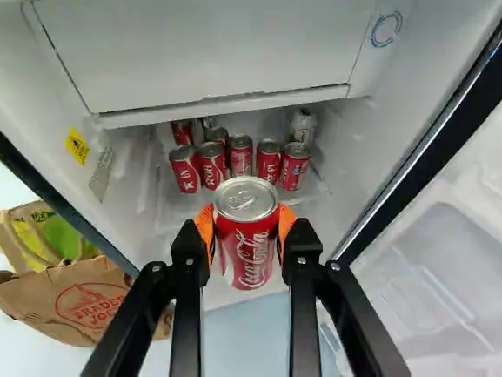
If a depth image from this camera shows near things brighter, would the red-and-silver metal drink can located at (246, 200) appear darker than the red soda can located at (297, 151)?
no
Would a student be correct in claiming the camera is closer to the red-and-silver metal drink can located at (246, 200) than to the red soda can located at (297, 151)?
yes
